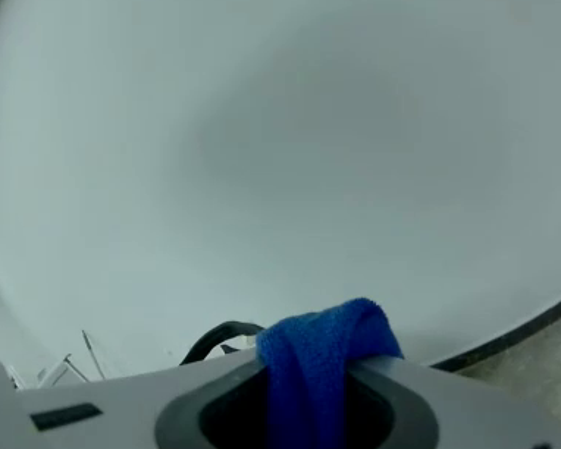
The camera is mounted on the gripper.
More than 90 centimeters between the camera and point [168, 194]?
nope
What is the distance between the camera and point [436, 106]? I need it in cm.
29.5 centimeters
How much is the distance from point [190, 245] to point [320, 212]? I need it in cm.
31.7 centimeters
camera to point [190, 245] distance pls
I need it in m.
0.511 meters
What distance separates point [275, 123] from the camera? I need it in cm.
37.1 centimeters
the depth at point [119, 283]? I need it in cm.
65.1 centimeters
